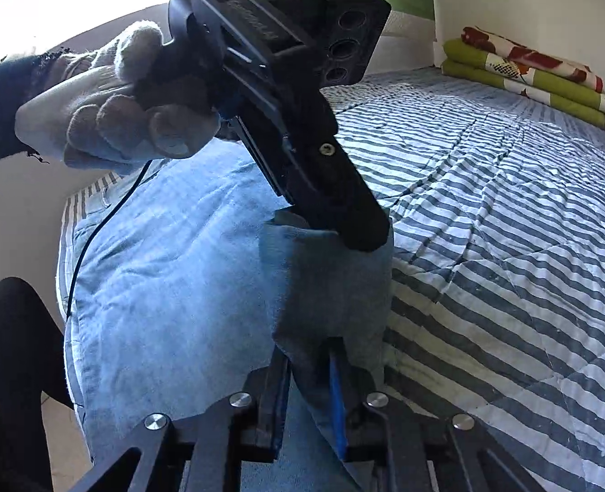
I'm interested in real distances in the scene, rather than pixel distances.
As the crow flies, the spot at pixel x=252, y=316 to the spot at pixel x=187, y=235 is 0.116 metres.
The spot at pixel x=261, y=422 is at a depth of 0.067 metres.
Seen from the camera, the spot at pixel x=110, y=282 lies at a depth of 0.210 metres.
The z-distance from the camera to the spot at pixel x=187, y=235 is 0.233 metres.
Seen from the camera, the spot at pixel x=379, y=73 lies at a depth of 1.085 metres.
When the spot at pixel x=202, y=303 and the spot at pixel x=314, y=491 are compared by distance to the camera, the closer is the spot at pixel x=314, y=491.
